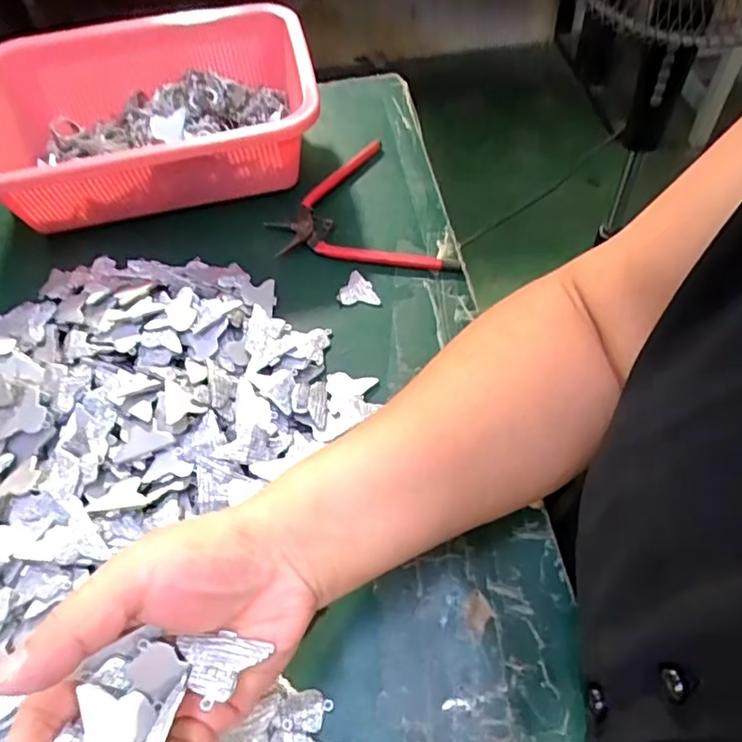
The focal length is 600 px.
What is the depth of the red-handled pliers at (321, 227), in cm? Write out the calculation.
Edges: (264, 224), (460, 270)
True size across the line of sight ≈ 15.5 cm
Size in the image = √((460 − 264)² + (270 − 224)²) = 201 px
Depth = focal length × true size / size in the image = 600 × 15.5 / 201 = 46.3 cm
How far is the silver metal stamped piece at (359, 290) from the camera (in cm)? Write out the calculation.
Edges: (337, 299), (380, 299)
True size across the line of sight ≈ 3.1 cm
Size in the image = 380 − 337 = 43 px
Depth = focal length × true size / size in the image = 600 × 3.1 / 43 = 43.3 cm
